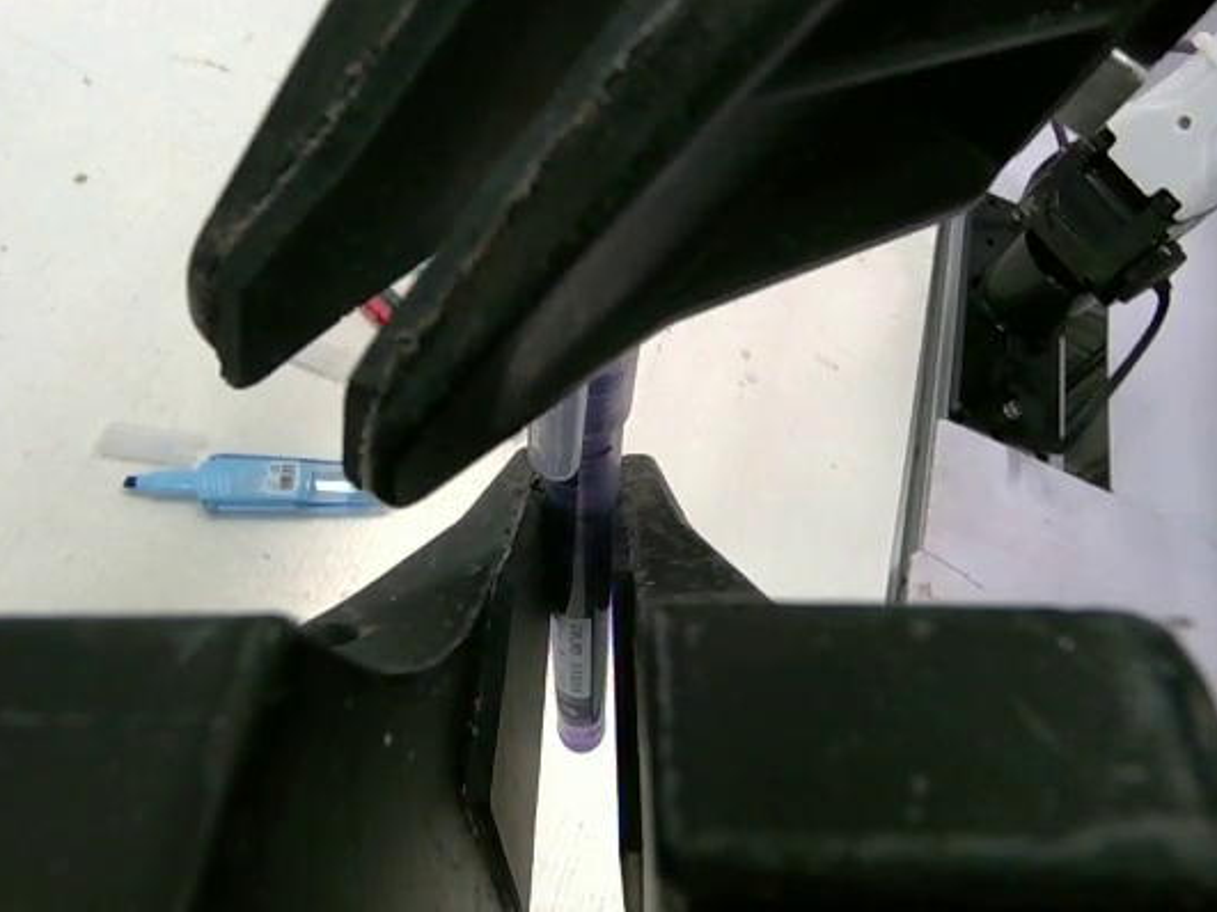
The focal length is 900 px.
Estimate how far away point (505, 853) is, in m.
0.089
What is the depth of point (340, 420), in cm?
44.5
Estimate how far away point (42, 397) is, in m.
0.414
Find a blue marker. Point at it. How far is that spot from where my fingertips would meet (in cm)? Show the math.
Where the fingertips would meet: at (587, 471), depth: about 14.9 cm
Blue marker: at (228, 482), depth: about 40.4 cm
Forward = object depth - fingertip depth = 40.4 - 14.9 = 25.5 cm
Right of the fingertips: about -17.1 cm
Down from the fingertips: about 3.4 cm
Distance = sqrt(forward^2 + right^2 + down^2) = sqrt(25.5^2 + (-17.1)^2 + 3.4^2) = 30.9 cm
